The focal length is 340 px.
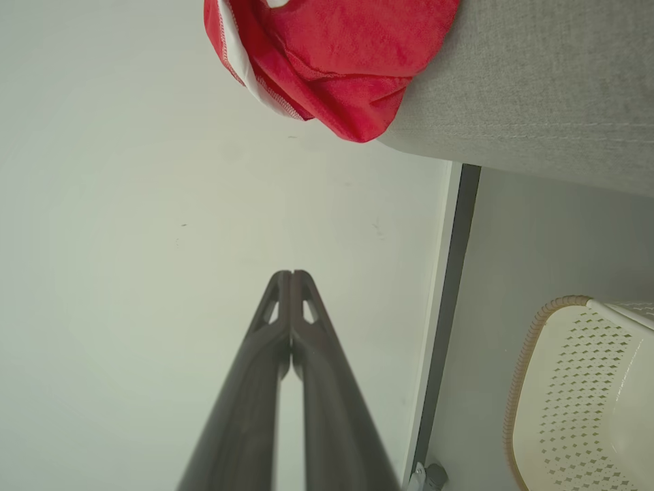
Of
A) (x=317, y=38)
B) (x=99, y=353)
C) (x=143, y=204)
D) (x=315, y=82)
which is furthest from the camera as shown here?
(x=99, y=353)

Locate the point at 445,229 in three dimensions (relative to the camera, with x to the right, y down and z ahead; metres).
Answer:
(0.245, -0.033, 0.709)

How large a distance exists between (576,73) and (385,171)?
0.511 m

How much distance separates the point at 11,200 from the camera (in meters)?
0.536

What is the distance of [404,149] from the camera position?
40.5 cm

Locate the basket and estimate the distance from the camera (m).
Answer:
(611,395), 0.445 m

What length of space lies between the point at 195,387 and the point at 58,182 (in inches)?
20.28

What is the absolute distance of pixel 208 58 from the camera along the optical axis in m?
0.534

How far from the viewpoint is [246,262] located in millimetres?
666

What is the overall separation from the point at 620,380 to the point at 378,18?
0.529 meters

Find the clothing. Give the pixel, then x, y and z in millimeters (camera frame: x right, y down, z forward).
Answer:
[332, 62], at (3, -127, 241)

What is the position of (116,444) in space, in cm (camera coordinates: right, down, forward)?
(-53.9, 50.9, 76.5)

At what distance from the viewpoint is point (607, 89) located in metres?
0.138

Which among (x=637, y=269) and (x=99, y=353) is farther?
(x=99, y=353)

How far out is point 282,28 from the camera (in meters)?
0.252

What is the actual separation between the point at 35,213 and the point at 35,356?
1.066 feet

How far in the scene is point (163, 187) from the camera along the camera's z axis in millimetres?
587

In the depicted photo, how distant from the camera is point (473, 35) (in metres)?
0.191

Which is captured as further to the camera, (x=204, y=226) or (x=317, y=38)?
(x=204, y=226)
